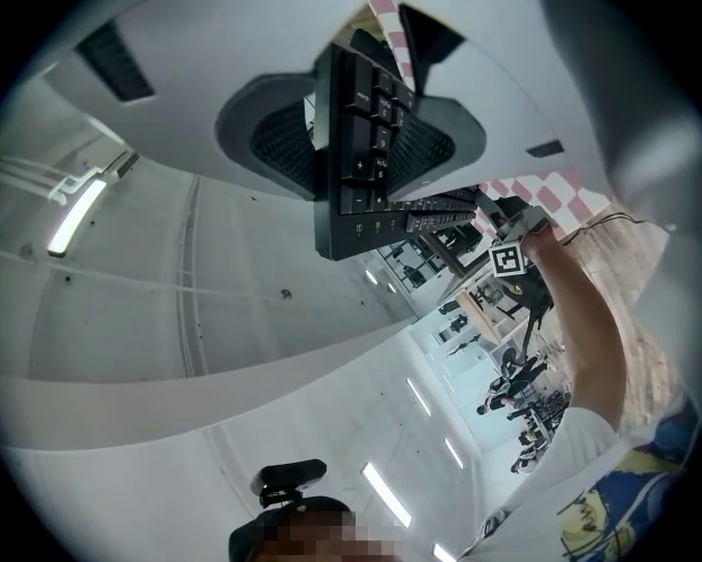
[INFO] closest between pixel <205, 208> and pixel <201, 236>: Pixel <201, 236>
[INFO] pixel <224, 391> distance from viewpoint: 2 ft
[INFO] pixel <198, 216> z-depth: 8 ft
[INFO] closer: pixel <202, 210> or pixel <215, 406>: Pixel <215, 406>
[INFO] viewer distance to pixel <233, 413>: 2 ft
